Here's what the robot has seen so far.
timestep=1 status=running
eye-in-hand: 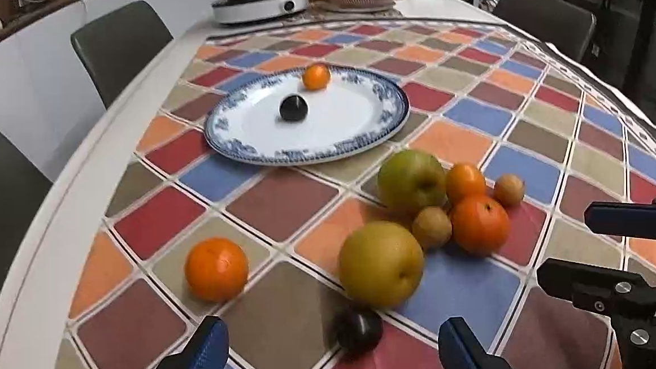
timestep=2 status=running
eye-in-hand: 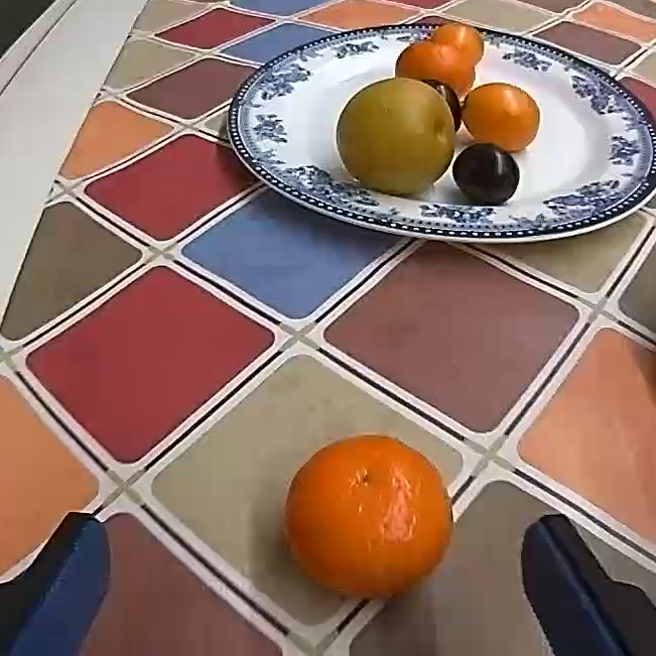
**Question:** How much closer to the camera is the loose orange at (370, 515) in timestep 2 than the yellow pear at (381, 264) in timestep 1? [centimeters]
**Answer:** 3.9

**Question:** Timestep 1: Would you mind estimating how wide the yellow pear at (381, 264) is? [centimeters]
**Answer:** 4.6

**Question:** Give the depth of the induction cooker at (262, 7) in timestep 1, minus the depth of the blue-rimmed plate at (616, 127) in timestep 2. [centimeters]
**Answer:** 38.6

